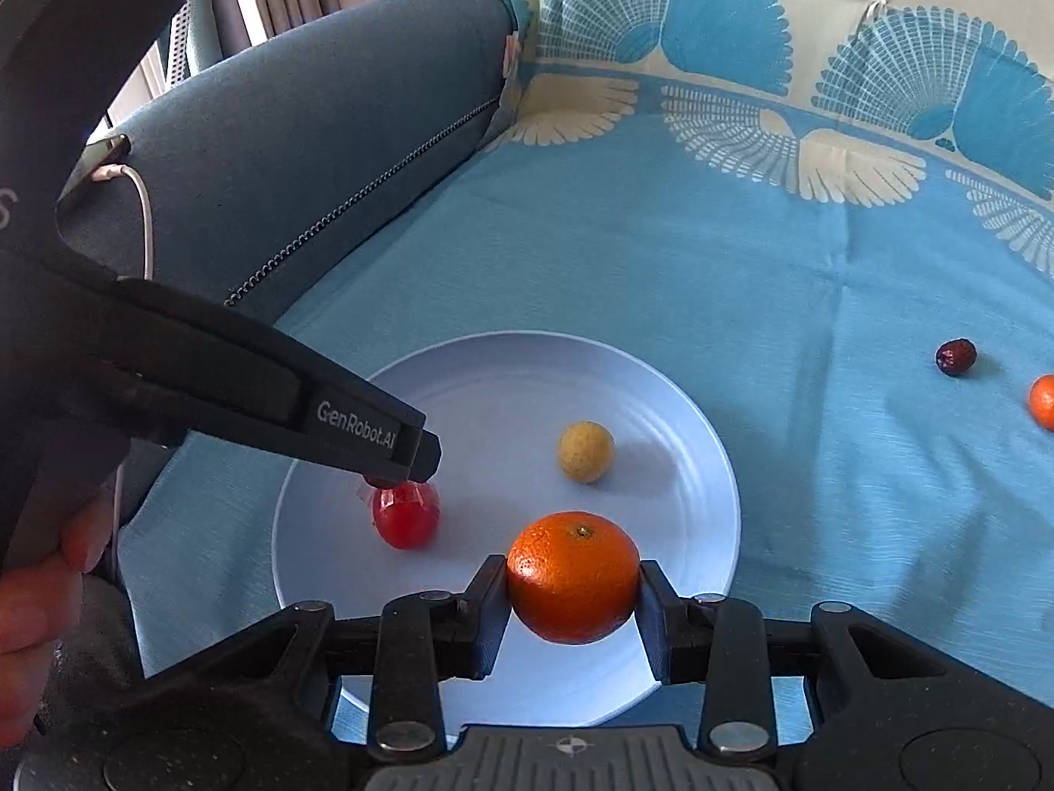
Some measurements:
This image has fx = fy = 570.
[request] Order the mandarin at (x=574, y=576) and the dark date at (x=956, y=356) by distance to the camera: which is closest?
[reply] the mandarin
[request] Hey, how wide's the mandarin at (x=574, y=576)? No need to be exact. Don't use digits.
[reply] three centimetres
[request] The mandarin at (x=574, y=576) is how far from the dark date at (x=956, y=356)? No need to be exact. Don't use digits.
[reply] twenty-nine centimetres
